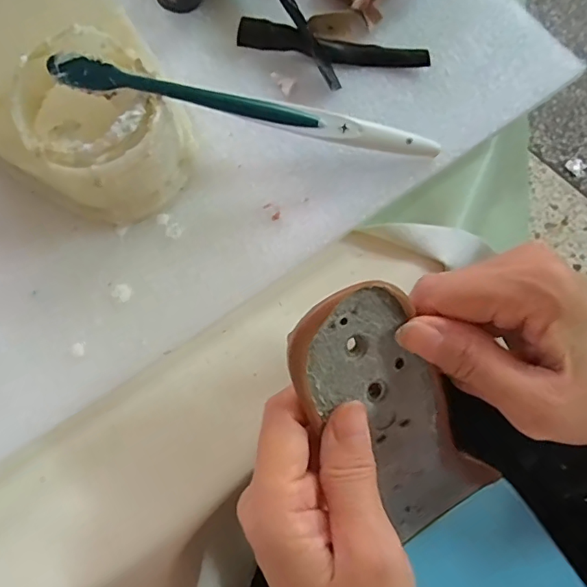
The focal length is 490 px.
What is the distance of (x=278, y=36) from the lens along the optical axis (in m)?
0.276

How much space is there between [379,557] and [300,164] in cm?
18.6

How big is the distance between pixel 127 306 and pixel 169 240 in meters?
0.040

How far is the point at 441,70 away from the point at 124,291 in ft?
0.690

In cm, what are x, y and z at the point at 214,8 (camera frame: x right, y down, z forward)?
(-4.8, -17.3, 29.5)

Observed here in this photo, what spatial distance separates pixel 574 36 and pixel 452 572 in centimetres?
126.3

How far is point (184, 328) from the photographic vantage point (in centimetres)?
24.1

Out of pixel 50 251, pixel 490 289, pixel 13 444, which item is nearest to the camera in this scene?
pixel 490 289

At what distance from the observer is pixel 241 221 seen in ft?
0.830

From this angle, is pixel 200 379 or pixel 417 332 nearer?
pixel 417 332

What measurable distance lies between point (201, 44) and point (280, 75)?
55 mm

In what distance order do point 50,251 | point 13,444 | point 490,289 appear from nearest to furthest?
1. point 490,289
2. point 13,444
3. point 50,251

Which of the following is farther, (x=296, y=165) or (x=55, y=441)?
(x=296, y=165)

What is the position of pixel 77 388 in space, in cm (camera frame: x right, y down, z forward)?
(-10.3, 4.5, 23.2)

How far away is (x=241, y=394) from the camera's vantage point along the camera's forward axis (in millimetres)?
239

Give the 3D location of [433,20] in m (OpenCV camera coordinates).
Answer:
(0.081, -0.159, 0.285)

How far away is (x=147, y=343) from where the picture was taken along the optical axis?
0.779ft

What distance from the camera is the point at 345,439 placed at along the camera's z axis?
0.181 m

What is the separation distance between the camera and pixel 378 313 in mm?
184

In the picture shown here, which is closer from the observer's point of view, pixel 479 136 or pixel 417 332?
pixel 417 332

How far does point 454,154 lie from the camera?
10.21 inches

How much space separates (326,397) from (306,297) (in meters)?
0.077

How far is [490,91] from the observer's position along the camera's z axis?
27.1cm
